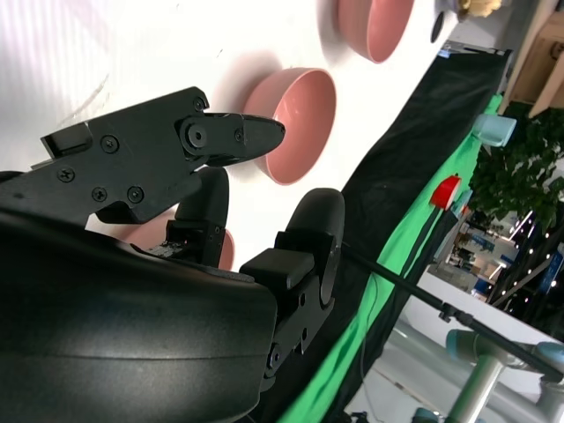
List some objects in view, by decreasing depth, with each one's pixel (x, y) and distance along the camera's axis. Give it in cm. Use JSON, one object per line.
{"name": "green leafy plant", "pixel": [515, 176], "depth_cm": 332.3}
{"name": "cardboard box", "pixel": [540, 79], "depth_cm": 168.3}
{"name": "black cloth", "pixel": [441, 111], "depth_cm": 93.2}
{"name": "red object", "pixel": [443, 196], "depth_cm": 90.3}
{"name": "green cloth", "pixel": [311, 406], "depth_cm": 81.6}
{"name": "pink bowl", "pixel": [374, 29], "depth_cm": 43.0}
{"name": "pink bowl", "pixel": [304, 100], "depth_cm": 37.5}

